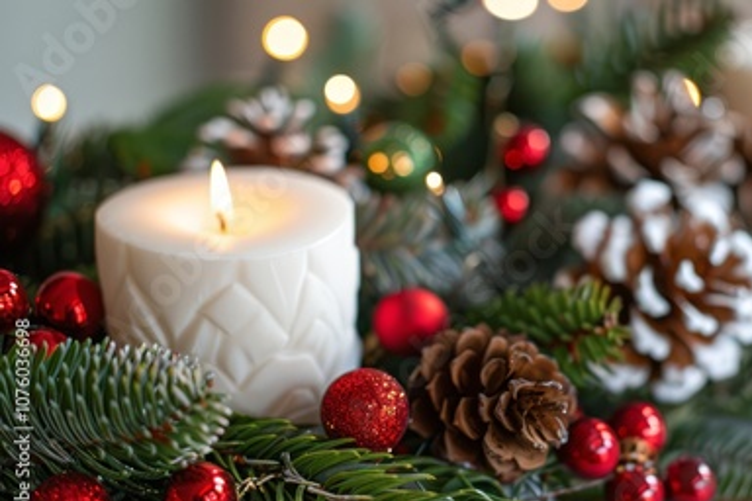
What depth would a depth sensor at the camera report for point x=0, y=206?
561 millimeters

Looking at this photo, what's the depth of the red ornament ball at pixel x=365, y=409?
497 millimeters

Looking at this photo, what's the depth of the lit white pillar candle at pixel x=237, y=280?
504 millimeters

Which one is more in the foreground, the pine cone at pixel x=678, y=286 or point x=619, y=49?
the pine cone at pixel x=678, y=286

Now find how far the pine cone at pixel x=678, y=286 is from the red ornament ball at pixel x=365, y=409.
128 millimeters

